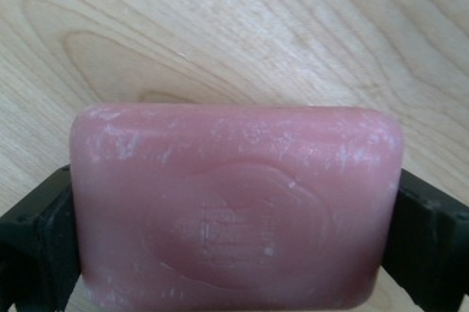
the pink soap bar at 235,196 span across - 2.0 in
